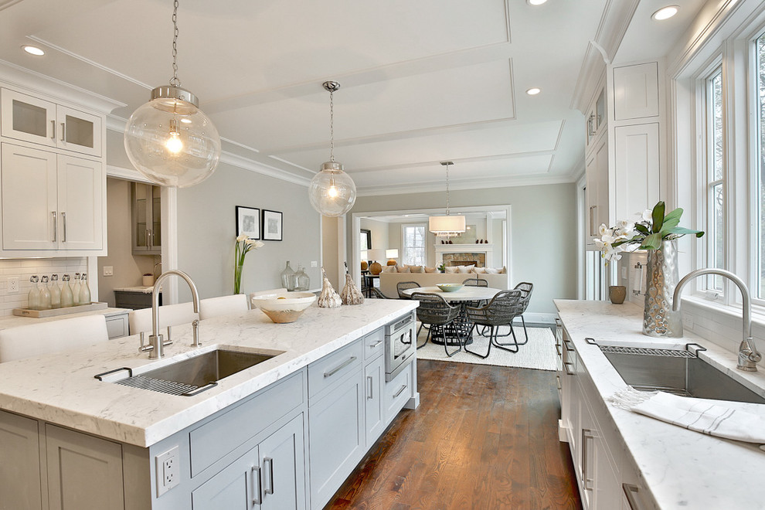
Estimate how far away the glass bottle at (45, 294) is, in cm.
295.5
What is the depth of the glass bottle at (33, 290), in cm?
296.7
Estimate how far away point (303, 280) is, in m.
6.121
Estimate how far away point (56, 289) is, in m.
3.016
